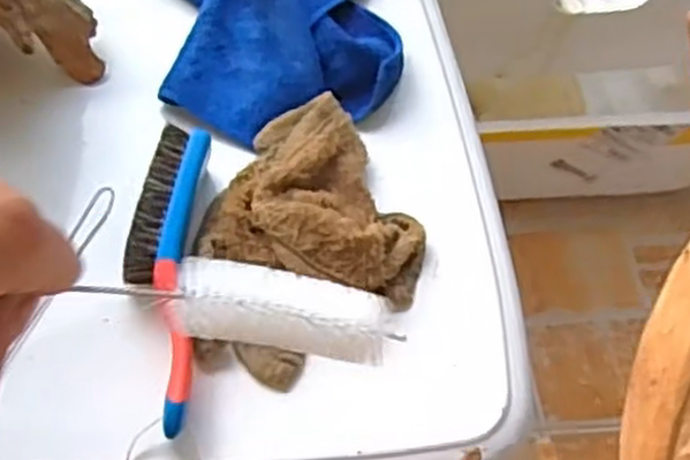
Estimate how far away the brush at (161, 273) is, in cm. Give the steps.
Opposite edges: (192, 130), (167, 439)
Real size parallel to the image plane ≈ 15.2 cm
Size in the image = √((192 − 167)² + (439 − 130)²) = 310 px
Focal length ≈ 870 px
Distance = focal length × real size ÷ size in the image = 870 × 15.2 ÷ 310 = 42.7 cm
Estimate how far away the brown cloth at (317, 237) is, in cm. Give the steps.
Opposite edges: (281, 114), (409, 308)
Real size parallel to the image plane ≈ 11.8 cm
Size in the image = √((409 − 281)² + (308 − 114)²) = 232 px
Distance = focal length × real size ÷ size in the image = 870 × 11.8 ÷ 232 = 44.2 cm
